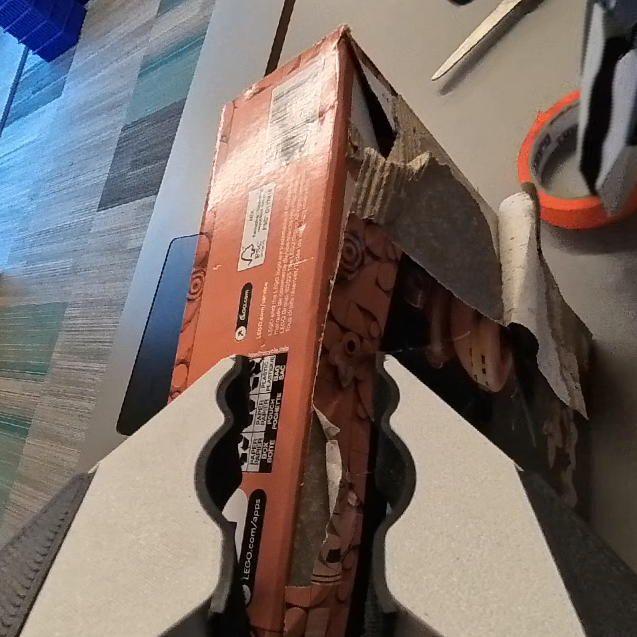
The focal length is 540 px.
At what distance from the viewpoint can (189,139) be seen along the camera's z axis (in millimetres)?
776

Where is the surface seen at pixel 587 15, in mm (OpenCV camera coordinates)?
(148, -160, 332)

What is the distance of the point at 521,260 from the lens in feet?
0.757

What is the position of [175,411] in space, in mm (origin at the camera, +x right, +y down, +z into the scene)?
(-30, 20, 109)

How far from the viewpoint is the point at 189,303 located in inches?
7.37

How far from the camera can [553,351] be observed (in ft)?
0.819

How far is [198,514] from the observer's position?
0.081 meters

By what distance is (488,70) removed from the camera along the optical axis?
502mm

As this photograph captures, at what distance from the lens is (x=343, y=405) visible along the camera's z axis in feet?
0.473

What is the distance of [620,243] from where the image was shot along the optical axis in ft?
1.214

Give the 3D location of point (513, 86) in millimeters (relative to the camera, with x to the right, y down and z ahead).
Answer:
(157, -179, 478)

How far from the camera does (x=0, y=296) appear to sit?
10.159 feet
